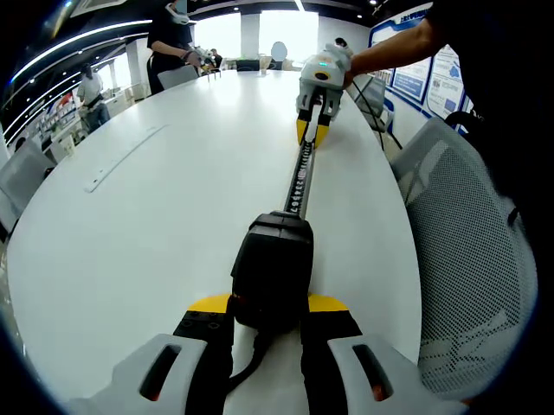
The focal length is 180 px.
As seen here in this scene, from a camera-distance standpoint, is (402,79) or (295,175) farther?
(402,79)

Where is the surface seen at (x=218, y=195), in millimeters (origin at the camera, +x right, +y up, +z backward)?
(-75, 20, -244)

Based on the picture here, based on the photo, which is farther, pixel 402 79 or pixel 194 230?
pixel 402 79

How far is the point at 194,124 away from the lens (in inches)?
16.41

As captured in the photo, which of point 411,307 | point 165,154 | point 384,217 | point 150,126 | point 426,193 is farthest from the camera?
point 150,126

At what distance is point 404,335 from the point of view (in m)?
0.126

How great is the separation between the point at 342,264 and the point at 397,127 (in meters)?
3.016

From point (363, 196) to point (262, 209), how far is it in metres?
0.157

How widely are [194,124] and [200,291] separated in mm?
430

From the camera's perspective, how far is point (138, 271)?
162 millimetres

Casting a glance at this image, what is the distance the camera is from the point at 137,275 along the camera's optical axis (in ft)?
0.518

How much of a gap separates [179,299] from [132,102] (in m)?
5.868

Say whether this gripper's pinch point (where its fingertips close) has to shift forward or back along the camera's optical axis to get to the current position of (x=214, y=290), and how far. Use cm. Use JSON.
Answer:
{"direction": "forward", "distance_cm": 4.5}

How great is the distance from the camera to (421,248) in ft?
0.745

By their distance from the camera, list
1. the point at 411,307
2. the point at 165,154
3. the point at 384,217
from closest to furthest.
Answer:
the point at 411,307, the point at 384,217, the point at 165,154

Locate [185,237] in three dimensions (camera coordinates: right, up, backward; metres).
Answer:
(-0.104, -0.032, -0.198)

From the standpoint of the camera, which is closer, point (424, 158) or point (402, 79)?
point (424, 158)

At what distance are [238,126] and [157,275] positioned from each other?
0.364 meters

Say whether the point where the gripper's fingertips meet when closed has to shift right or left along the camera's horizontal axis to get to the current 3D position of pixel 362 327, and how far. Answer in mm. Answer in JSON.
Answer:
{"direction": "right", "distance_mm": 85}

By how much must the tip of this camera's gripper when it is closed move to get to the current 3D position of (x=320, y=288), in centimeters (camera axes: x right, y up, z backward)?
(4.4, -2.0, -5.3)

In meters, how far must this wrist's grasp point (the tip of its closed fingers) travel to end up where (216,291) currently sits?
0.077

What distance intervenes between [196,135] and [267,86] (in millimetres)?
616

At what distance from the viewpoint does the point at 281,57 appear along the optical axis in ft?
5.479

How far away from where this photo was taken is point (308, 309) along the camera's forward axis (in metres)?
0.092

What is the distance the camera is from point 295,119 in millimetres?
446

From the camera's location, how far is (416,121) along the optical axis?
1.635m

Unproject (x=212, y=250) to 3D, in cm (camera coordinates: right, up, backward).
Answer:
(-6.7, -4.4, -19.0)
